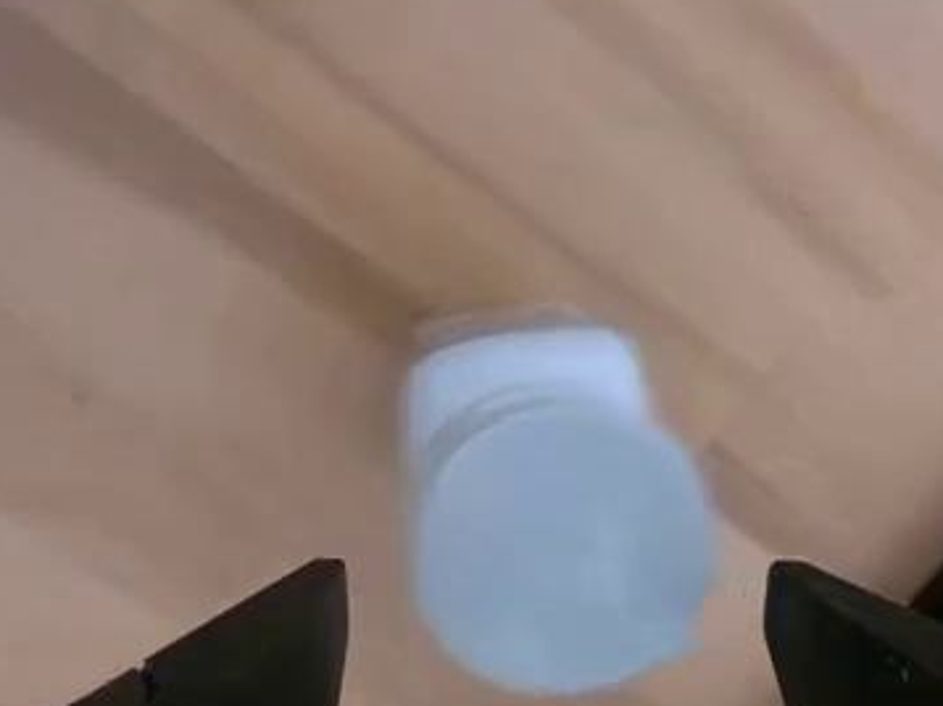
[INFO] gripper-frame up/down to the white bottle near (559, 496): Up by 1.1 cm.
